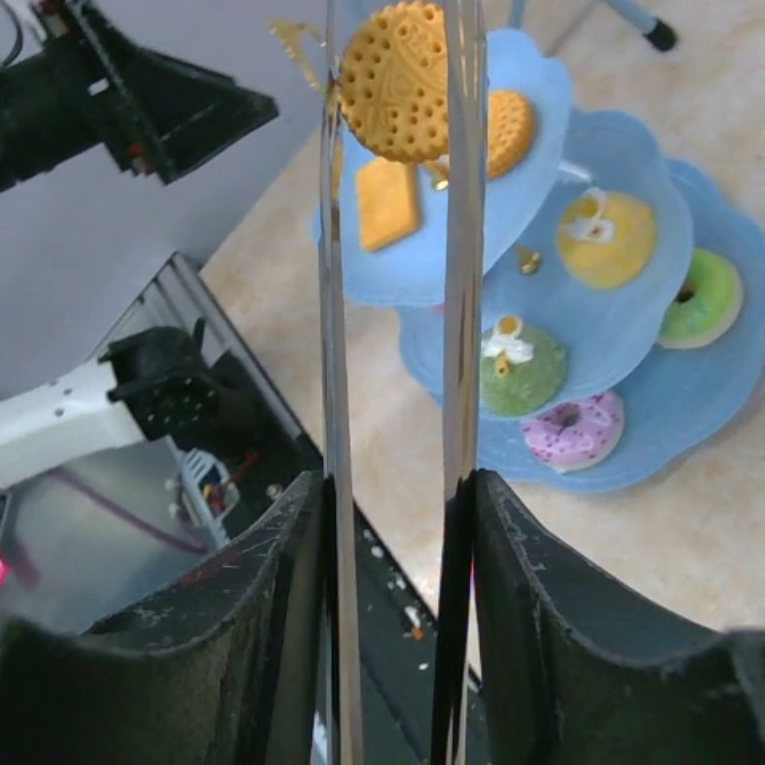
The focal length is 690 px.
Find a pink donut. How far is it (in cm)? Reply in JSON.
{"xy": [572, 432], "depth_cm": 44.7}
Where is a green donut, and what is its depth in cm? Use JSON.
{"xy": [703, 298], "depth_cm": 43.8}
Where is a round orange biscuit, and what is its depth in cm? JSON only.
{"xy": [392, 80], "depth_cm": 19.4}
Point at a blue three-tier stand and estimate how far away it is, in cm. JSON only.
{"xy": [721, 383], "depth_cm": 43.6}
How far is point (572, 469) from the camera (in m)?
0.457
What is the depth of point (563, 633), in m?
0.068
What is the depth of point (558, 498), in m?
0.480
